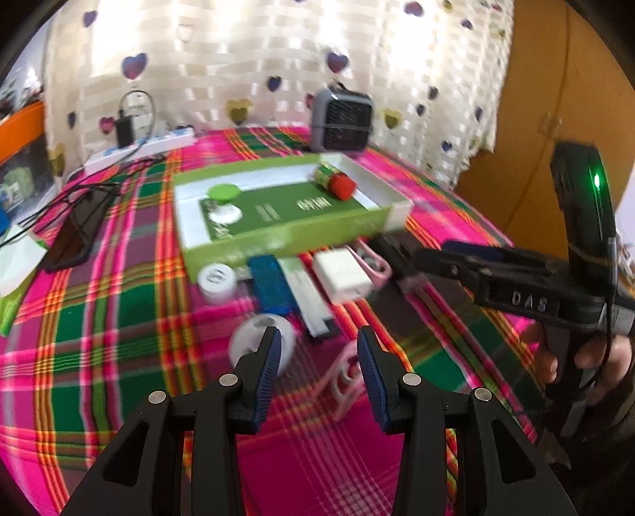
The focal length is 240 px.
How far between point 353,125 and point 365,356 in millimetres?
403

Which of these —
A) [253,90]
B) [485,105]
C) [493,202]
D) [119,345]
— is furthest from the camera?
[493,202]

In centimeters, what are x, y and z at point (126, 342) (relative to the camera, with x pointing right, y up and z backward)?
(-13.4, -5.1, -12.8)

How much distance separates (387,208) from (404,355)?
5.74 inches

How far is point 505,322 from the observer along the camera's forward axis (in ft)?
0.634

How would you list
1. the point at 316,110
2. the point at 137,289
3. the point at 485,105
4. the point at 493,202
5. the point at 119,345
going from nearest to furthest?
the point at 119,345 < the point at 137,289 < the point at 316,110 < the point at 485,105 < the point at 493,202

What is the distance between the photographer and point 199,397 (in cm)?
6.5

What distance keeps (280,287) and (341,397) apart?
0.086 m

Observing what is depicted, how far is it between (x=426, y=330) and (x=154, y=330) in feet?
0.673

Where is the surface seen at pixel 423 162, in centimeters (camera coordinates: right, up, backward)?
(45.2, 45.5, -89.8)

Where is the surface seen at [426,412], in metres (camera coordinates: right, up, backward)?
(0.033, -0.043, -0.059)

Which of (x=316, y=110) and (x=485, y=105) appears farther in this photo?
(x=485, y=105)

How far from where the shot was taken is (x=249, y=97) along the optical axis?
468 millimetres

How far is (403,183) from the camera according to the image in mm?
383

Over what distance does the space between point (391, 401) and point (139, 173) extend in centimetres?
44.0

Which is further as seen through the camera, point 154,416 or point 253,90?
point 253,90

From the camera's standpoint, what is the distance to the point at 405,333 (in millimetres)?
173

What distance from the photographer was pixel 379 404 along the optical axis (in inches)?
2.83

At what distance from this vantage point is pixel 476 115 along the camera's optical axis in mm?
661

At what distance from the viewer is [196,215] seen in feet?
0.769

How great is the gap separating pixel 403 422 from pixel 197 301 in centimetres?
15.6

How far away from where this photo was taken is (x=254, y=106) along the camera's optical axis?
1.615 ft
